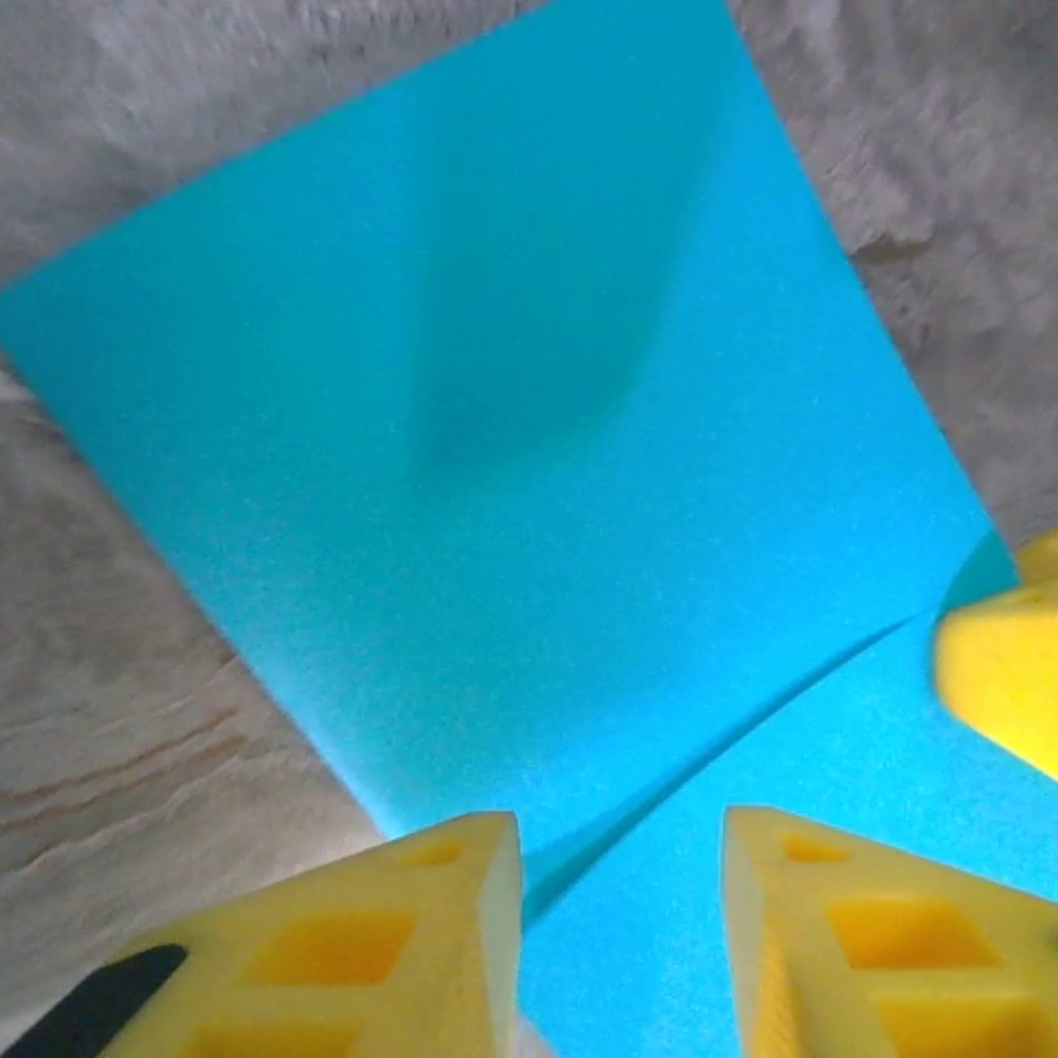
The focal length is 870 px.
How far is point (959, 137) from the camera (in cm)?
16.3
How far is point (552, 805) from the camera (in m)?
0.118
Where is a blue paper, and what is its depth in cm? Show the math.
Location: (501, 397)
Edge pixels: (325, 117), (696, 761)
Span in the image = √((696 − 325)² + (761 − 117)²) = 743 px
Physical span ≈ 9.6 cm
Depth = focal length × physical span ÷ span in the image = 870 × 9.6 ÷ 743 = 11.2 cm
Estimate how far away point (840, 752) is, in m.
0.131
